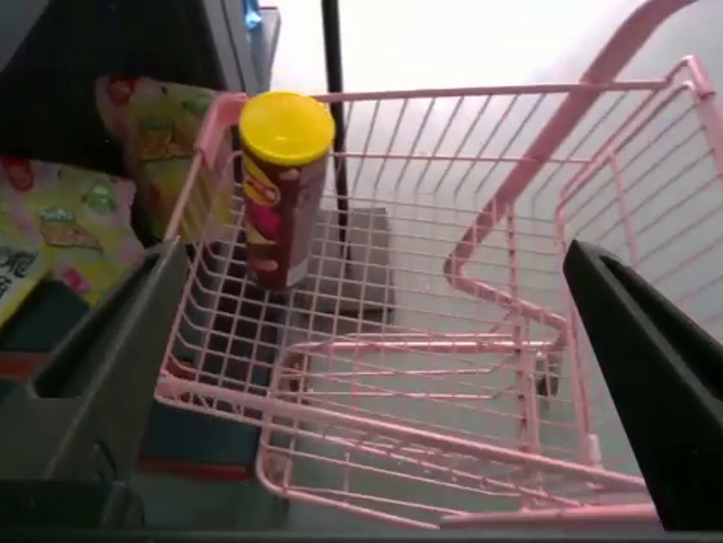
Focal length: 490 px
<question>What's the distance to the can at x=282, y=189 from the camera position? Tell me briefly.</question>
<answer>Approximately 377 millimeters.</answer>
<question>Which is the more distant of point x=137, y=303 and point x=115, y=131? Answer in a sentence.</question>
<answer>Point x=115, y=131 is the more distant one.</answer>
<question>Find the depth of point x=305, y=480. Tell me briefly.</question>
<answer>Approximately 977 millimeters.</answer>
<question>What's the camera depth reading for point x=92, y=288? Answer in a sentence.</question>
<answer>I'd say 574 millimeters.</answer>
<question>Please tell me the depth of point x=109, y=217 as seen from the camera. Answer in a sentence.</question>
<answer>I'd say 483 millimeters.</answer>
<question>Which one's further back, point x=33, y=134 or point x=586, y=258? Tell me briefly.</question>
<answer>point x=33, y=134</answer>
